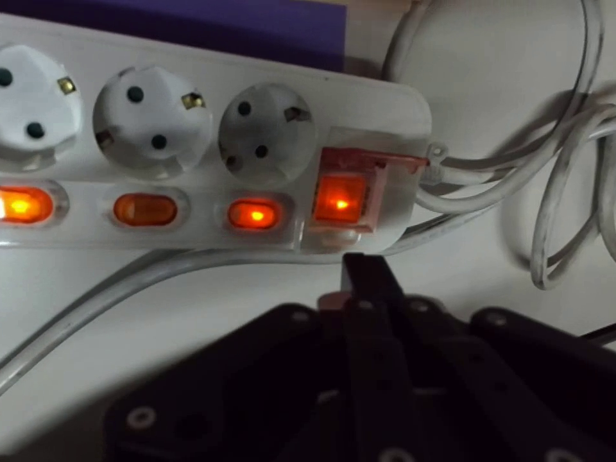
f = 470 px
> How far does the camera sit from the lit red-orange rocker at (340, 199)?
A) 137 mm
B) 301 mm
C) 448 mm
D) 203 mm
D) 203 mm
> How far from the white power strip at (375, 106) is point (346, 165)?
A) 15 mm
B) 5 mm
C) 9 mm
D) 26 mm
D) 26 mm
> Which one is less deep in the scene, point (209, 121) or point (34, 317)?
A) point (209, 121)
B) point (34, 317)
A) point (209, 121)
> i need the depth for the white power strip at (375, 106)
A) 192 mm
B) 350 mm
A) 192 mm
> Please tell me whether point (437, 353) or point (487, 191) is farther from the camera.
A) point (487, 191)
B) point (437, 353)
A) point (487, 191)
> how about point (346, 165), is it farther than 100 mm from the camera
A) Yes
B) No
A) Yes
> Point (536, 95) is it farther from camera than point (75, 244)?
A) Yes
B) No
A) Yes
